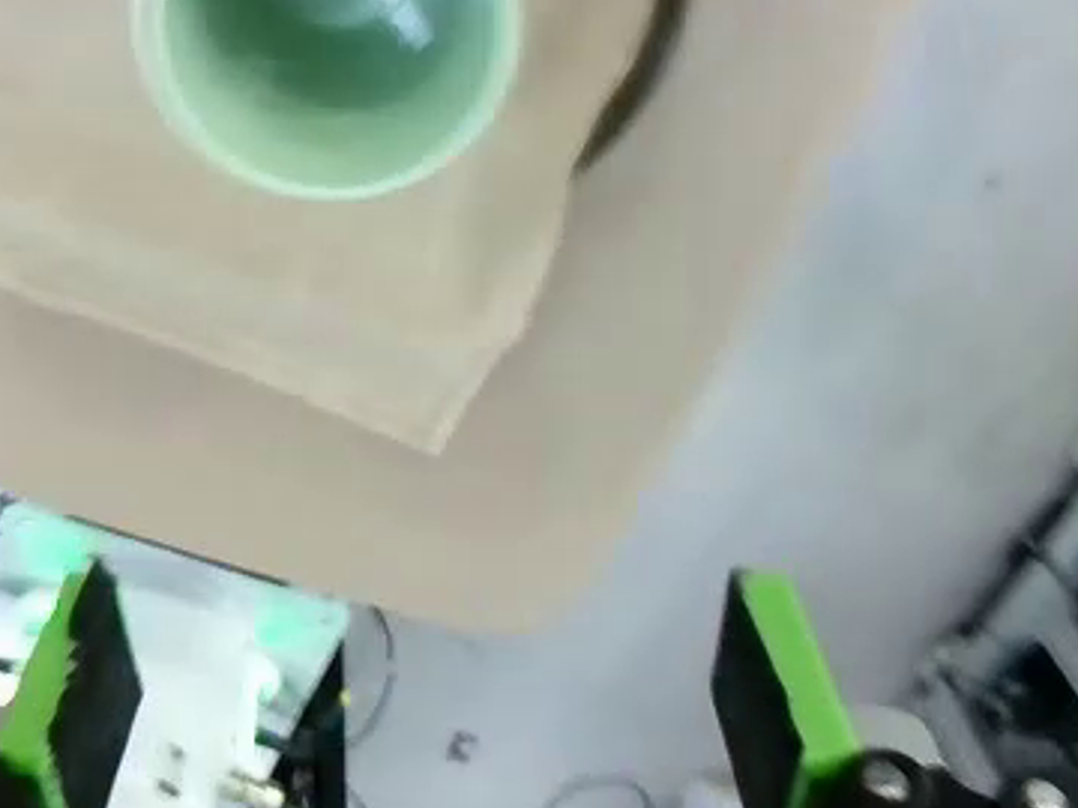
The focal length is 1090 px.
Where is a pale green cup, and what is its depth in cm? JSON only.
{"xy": [327, 16], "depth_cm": 40.3}
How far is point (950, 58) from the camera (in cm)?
133.6
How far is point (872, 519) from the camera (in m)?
1.669
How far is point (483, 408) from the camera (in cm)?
49.5
